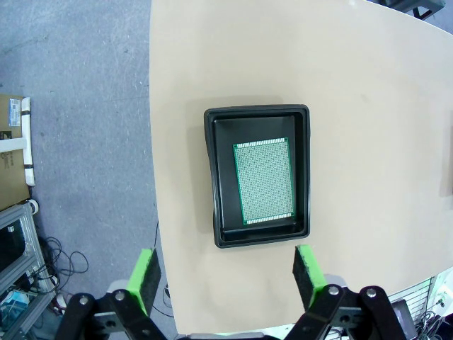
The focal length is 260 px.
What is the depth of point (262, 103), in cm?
34.5
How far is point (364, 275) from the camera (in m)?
0.420
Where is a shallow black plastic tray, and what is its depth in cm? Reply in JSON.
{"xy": [256, 112], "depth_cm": 31.8}
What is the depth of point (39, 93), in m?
1.064
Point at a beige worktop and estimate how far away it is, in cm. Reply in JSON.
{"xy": [368, 106], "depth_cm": 36.3}
